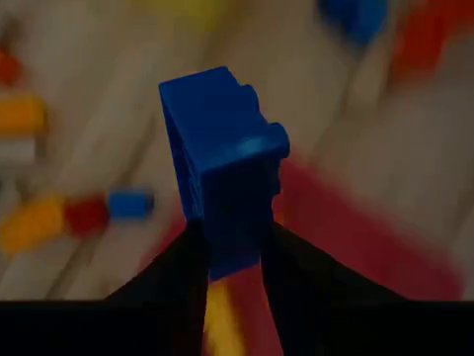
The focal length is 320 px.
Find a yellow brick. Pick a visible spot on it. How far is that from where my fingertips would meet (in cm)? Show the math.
Where the fingertips would meet: pixel (236, 236), depth: about 11.0 cm
Yellow brick: pixel (8, 118), depth: about 30.5 cm
Forward = object depth - fingertip depth = 30.5 - 11.0 = 19.5 cm
Right of the fingertips: about -20.1 cm
Down from the fingertips: about -7.9 cm
Straight-line distance = sqrt(forward^2 + right^2 + down^2) = sqrt(19.5^2 + (-20.1)^2 + (-7.9)^2) = 29.1 cm
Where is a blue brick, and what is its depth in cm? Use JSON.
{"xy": [229, 147], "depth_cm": 7.0}
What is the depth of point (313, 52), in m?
0.30
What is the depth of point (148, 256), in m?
0.30
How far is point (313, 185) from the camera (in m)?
0.29
